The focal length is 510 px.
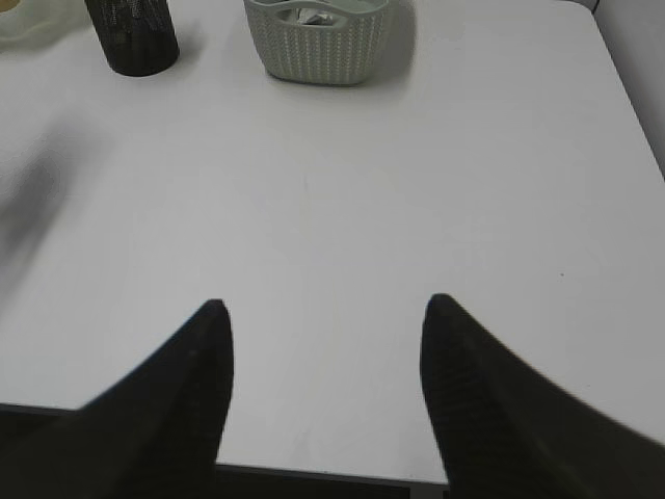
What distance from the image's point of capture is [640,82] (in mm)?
533

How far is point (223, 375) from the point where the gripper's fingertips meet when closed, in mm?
26

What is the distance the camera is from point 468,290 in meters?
0.38

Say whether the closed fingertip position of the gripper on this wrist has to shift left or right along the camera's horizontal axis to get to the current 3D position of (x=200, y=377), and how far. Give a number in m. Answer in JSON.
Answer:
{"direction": "left", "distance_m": 0.024}

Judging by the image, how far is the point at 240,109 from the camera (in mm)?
510

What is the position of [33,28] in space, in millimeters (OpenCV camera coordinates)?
(-342, -229, 583)

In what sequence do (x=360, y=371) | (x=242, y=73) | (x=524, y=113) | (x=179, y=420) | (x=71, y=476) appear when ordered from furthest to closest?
(x=242, y=73)
(x=524, y=113)
(x=360, y=371)
(x=179, y=420)
(x=71, y=476)

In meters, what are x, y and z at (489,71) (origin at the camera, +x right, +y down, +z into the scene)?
(0.166, -0.170, 0.547)

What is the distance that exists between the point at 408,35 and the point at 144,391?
1.897ft

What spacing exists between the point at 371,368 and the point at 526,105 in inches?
12.76

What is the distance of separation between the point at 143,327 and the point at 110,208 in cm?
12.3

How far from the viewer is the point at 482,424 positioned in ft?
0.27

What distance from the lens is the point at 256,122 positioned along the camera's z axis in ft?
1.63

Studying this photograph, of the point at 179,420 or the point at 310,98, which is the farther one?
the point at 310,98

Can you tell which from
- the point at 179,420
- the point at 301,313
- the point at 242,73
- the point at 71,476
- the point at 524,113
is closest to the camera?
the point at 71,476

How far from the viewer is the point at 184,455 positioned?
0.09 metres

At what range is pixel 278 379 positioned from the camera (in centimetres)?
33.4

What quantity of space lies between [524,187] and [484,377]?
0.39m

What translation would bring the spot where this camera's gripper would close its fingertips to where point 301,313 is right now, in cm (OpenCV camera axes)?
(-2.2, 3.4, 24.4)

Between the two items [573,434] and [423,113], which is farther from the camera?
[423,113]

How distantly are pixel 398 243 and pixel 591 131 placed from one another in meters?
0.24

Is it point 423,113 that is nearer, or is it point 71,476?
point 71,476

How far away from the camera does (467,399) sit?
0.09 metres

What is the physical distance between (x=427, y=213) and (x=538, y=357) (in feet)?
0.46

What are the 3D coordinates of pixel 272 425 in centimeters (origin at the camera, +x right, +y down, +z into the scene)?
(-3.8, 12.0, 31.6)

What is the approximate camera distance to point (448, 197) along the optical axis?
436 millimetres

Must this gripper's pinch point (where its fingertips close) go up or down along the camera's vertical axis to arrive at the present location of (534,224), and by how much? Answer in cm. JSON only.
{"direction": "up", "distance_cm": 3.1}
